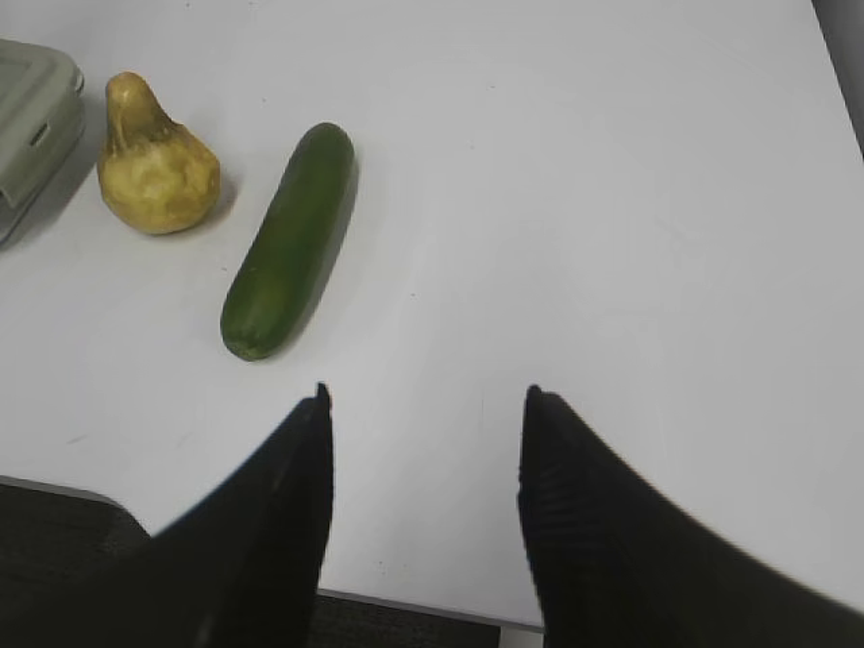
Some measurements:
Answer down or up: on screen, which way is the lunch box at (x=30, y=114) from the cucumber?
Up

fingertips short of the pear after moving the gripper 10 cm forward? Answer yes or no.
Yes

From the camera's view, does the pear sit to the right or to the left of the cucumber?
Left

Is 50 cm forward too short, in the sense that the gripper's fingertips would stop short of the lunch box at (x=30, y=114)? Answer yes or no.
No

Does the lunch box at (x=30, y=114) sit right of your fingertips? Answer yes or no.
No

